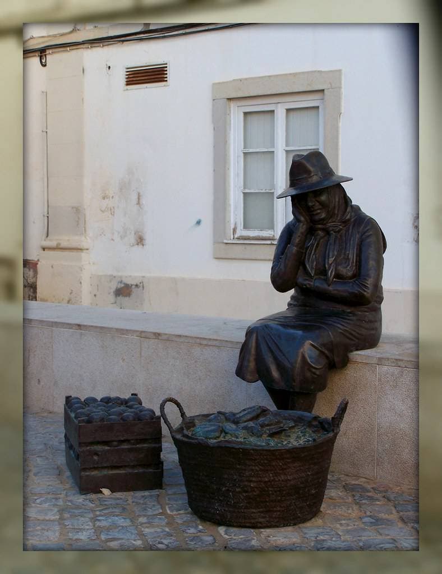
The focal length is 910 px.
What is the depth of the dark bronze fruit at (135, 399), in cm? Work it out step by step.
Edge pixels: (126, 401), (142, 401)
Physical size ≈ 9.0 cm
Size in pixels = 142 − 126 = 16 px
Depth = focal length × physical size ÷ size in pixels = 910 × 9.0 ÷ 16 = 511.9 cm
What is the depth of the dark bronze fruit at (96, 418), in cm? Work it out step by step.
Edge pixels: (88, 417), (106, 416)
Physical size ≈ 9.6 cm
Size in pixels = √((106 − 88)² + (417 − 416)²) = 18 px
Depth = focal length × physical size ÷ size in pixels = 910 × 9.6 ÷ 18 = 485.3 cm
